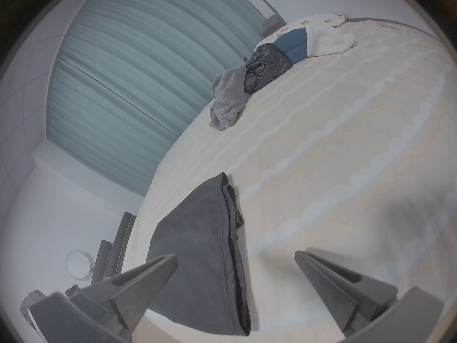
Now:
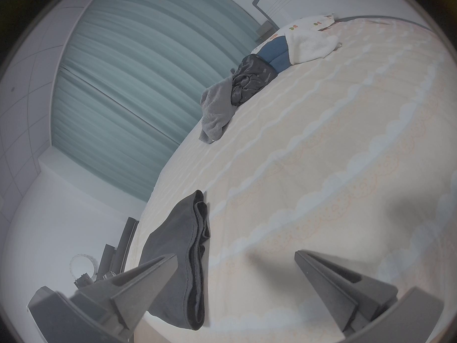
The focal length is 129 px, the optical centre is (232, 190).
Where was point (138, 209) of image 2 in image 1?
[135, 203]
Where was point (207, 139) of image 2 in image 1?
[219, 125]
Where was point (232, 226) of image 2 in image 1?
[273, 209]
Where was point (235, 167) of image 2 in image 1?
[265, 149]
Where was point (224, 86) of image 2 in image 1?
[238, 72]
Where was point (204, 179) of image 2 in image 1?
[223, 164]
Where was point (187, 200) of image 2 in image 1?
[210, 183]
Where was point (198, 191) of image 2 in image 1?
[223, 174]
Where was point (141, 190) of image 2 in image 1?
[138, 185]
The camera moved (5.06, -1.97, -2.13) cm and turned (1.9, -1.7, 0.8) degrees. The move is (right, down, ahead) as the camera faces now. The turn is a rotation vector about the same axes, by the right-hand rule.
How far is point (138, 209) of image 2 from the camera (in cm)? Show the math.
Match in image 1: (135, 203)
Lens distortion: too large to triangulate
Depth by eye ≈ 222.3 cm
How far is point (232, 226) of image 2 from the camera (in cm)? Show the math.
Match in image 1: (273, 209)
Lens distortion: small
Corrected for the turn = (273, 209) rotated by (-1.9, 1.7, -0.8) degrees = (278, 213)
Parallax in x = 278 - 232 = 46 px
Pixels from centre = 278 - 232 = 46 px
Depth = (focal length × move right - pixels from centre × move ahead) / parallax = (129 × 5.06 - 46 × (-2.13)) / 46 = (652.74 - (-97.98)) / 46 = 750.72 / 46 = 16.3 cm
